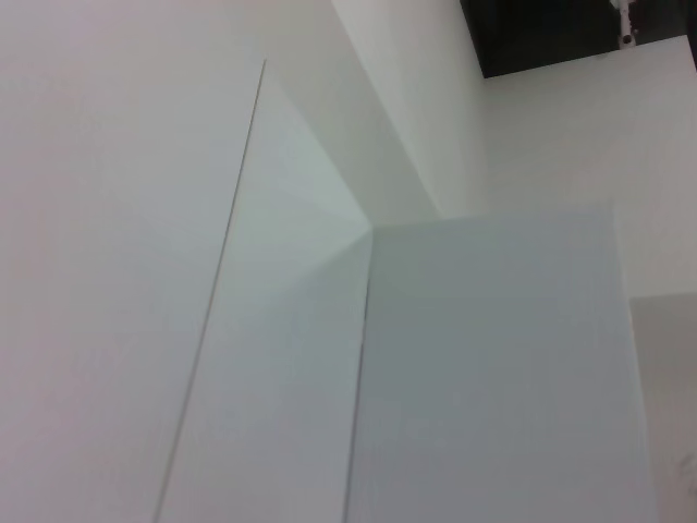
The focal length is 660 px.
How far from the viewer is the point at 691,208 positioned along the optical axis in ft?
7.188

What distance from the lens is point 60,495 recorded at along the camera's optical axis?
470 millimetres

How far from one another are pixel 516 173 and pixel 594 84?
0.492 metres

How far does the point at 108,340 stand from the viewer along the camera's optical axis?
1.754 ft

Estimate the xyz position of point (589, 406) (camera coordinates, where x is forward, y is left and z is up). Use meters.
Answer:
(0.895, -0.332, -0.190)

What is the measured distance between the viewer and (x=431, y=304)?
3.449ft

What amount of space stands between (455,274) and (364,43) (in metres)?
0.560

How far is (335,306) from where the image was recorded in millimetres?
972

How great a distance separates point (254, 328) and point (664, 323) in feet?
5.472

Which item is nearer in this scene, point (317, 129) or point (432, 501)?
point (432, 501)

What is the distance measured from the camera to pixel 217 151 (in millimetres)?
729

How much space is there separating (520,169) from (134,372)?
7.398 feet

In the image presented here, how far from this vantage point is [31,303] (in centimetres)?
47.0

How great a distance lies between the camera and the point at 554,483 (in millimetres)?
855

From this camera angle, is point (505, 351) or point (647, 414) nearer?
point (505, 351)

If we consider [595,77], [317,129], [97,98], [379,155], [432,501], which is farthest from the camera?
[595,77]

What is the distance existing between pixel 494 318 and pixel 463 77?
5.354 feet

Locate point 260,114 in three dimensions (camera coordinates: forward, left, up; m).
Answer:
(0.836, 0.101, 0.189)

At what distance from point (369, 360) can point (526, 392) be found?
0.778 feet

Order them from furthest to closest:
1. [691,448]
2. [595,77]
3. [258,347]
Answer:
[595,77], [691,448], [258,347]

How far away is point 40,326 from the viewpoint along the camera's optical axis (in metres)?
0.475

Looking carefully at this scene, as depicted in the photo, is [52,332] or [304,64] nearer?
[52,332]

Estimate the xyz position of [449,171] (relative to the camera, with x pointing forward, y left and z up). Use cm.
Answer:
(196.9, -32.0, 27.7)
